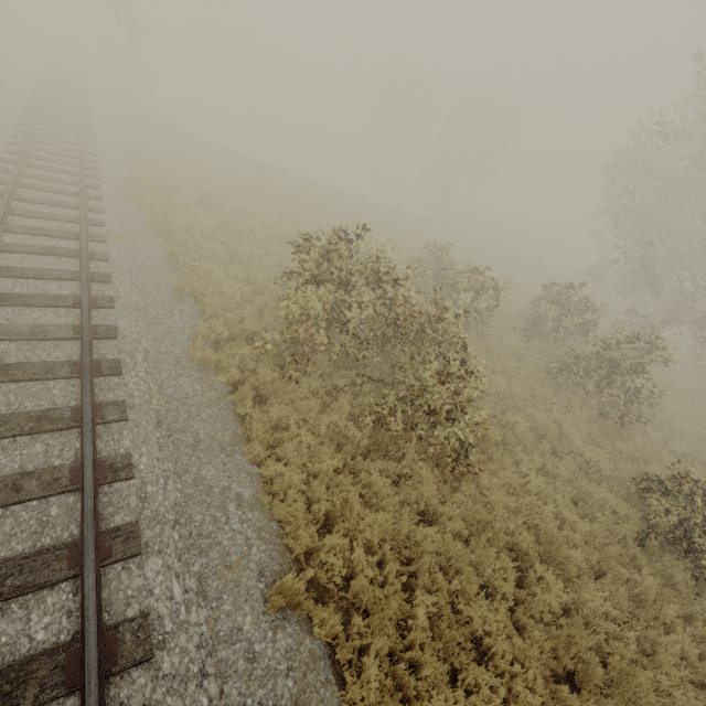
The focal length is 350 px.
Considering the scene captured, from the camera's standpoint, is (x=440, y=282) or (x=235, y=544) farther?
(x=440, y=282)

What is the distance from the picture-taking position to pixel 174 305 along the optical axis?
8375mm

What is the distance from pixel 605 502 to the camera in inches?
326

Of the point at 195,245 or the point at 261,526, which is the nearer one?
the point at 261,526

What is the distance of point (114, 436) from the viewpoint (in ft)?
16.7

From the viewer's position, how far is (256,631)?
401 centimetres

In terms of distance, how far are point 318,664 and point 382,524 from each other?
2.03 meters

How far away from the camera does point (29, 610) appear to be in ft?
11.2

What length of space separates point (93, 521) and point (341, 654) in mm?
3372

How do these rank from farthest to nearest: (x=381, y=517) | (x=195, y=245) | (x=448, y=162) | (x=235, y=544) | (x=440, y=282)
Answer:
(x=448, y=162), (x=440, y=282), (x=195, y=245), (x=381, y=517), (x=235, y=544)

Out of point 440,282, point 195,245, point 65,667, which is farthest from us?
point 440,282

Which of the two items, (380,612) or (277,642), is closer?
(277,642)

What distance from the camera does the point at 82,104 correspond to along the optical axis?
64.8 ft

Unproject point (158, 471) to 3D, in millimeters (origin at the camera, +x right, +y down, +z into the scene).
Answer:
(-2728, 1661, 4945)

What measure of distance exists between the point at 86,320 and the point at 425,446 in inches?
278

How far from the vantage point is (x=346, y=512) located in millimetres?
5684

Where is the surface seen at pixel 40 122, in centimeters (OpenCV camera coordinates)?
(-1315, -967, 1484)

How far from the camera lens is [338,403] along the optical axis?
766 centimetres

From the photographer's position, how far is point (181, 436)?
18.5 ft

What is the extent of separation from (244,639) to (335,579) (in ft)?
4.56

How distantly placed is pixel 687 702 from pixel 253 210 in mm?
19153

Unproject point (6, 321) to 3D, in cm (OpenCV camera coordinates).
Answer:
(-598, -54, 608)

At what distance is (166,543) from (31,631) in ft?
4.14
